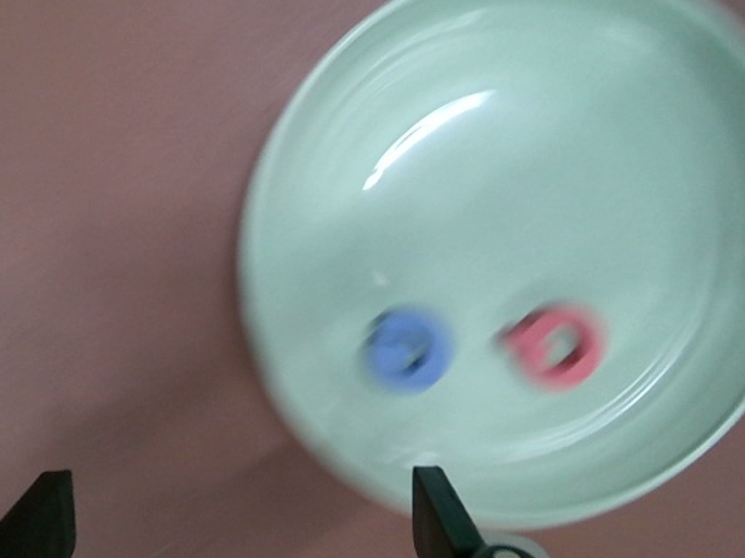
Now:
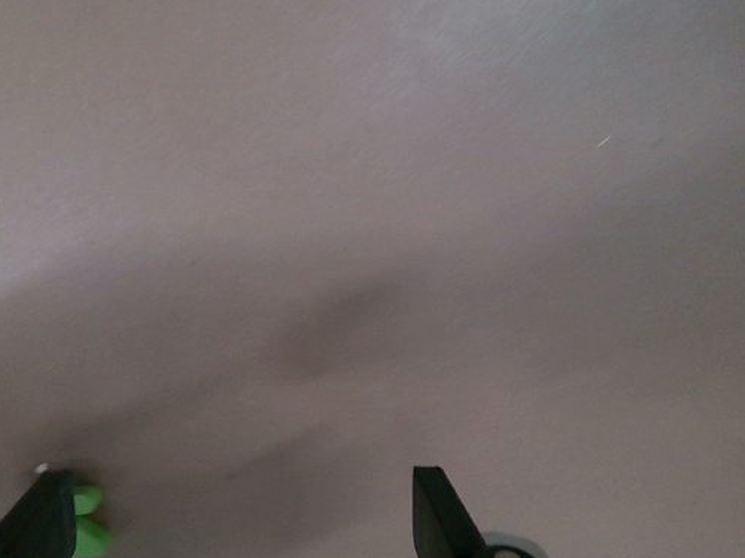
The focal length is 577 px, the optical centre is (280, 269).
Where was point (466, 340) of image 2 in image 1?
out of view
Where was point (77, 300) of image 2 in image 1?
out of view
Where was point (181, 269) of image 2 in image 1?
out of view
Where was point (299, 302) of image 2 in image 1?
out of view
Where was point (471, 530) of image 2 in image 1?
on the gripper
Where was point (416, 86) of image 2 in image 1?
out of view
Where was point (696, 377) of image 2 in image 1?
out of view
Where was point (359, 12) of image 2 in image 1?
out of view
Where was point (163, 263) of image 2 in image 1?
out of view
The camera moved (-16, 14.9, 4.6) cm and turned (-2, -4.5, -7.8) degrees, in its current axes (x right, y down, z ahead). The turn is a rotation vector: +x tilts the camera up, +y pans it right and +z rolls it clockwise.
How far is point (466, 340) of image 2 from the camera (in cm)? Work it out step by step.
In image 1: out of view, so can't triangulate
Estimated depth ≈ 21.7 cm
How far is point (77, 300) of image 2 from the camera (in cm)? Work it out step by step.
In image 1: out of view, so can't triangulate
Estimated depth ≈ 22.7 cm
